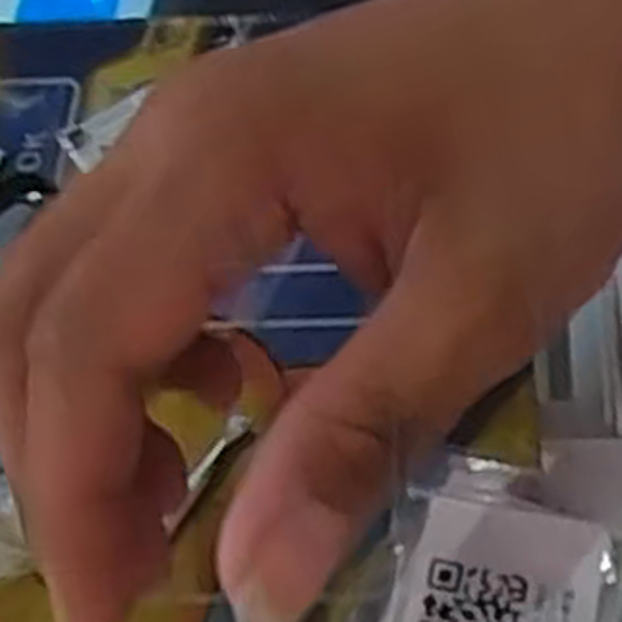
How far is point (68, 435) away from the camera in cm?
20.4

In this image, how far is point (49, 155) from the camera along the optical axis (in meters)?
0.369

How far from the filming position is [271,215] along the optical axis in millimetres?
204

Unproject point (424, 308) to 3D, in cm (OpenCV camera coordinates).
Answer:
(1.8, 0.0, 19.7)

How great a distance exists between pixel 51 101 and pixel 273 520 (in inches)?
8.65

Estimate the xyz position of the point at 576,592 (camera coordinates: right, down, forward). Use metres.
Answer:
(0.057, 0.060, 0.272)

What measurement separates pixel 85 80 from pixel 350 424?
0.715 feet

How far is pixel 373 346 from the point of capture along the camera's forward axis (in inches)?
7.84

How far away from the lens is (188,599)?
0.288 metres

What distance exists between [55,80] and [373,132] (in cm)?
20.1

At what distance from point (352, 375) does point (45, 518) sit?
5.5cm

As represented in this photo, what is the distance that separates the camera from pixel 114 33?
398mm

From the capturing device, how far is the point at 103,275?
20.4cm

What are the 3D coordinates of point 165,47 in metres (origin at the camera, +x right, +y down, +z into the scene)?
(-0.045, -0.081, 0.386)

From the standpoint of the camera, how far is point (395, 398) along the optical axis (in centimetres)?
19.6

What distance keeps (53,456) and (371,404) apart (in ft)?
0.170

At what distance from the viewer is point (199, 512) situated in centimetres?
29.8

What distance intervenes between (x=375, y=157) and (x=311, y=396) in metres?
0.040
